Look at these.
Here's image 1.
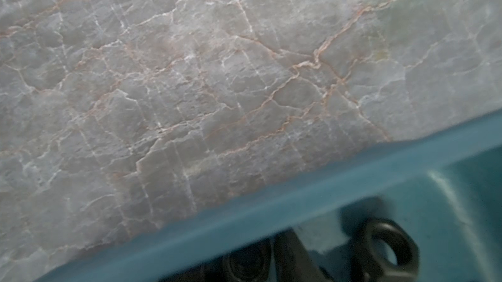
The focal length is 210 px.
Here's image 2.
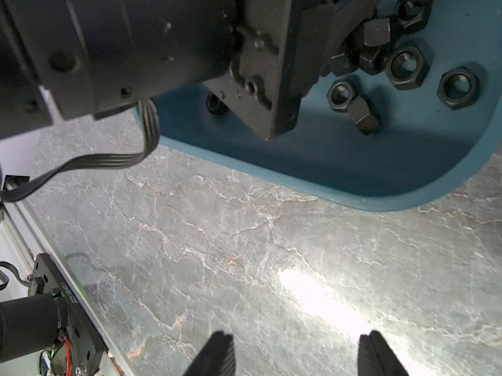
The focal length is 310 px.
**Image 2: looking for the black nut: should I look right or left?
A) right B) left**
A) right

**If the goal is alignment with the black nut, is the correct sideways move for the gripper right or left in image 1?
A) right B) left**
A) right

